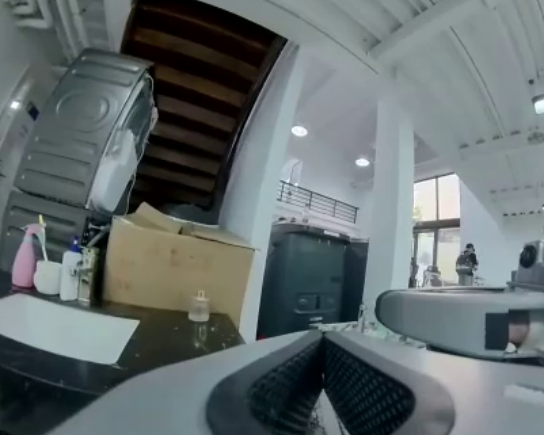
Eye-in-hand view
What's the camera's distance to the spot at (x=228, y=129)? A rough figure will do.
That's 2.0 m.
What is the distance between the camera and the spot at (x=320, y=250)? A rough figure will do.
It's roughly 1.3 m from the lens.
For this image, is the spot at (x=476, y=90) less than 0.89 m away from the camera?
No.
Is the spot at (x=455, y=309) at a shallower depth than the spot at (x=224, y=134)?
Yes.
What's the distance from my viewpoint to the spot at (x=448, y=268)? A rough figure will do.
About 4.1 m from the camera.
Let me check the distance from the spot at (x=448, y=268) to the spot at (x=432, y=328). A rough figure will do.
My estimate is 6.3 m.
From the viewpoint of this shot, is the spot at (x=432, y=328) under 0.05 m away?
No.
